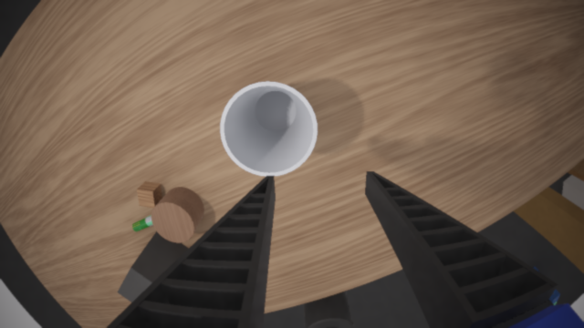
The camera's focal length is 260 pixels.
| tool-frame move to the cylinder located at [178, 214] | Left 15.0 centimeters; down 9.3 centimeters; forward 11.8 centimeters. |
| wrist-cam end effector alignment to the battery located at [142, 224] | Left 23.0 centimeters; down 13.3 centimeters. |
| left or right from the gripper to the cup located at [268, 128] | Left. |
| gripper tip distance to the block located at [149, 194] | 25.3 centimeters. |
| planar end effector move to pixel [147, 118] | Left 19.7 centimeters; up 1.5 centimeters. |
| pixel [178, 146] left/right of gripper | Left. |
| the cup located at [268, 128] forward distance from tips along the gripper's axis | 15.7 centimeters. |
